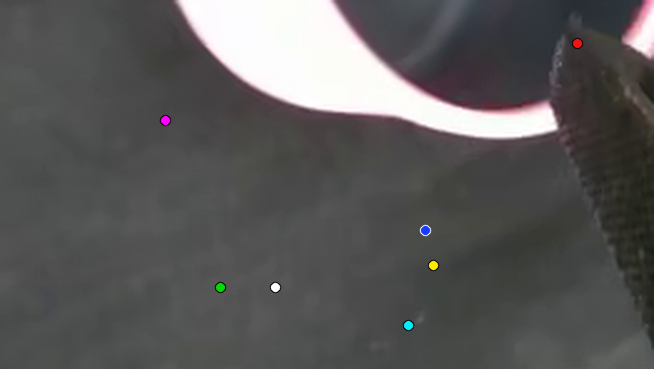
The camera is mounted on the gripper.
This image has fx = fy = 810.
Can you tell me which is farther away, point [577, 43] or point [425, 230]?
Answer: Point [425, 230].
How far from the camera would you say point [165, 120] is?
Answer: 21.1 cm.
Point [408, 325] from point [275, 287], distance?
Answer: 5.4 cm.
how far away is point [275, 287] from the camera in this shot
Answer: 26.1 cm.
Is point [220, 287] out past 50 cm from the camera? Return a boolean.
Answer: False
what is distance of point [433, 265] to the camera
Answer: 27.5 cm.
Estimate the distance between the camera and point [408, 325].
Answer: 29.0 cm.
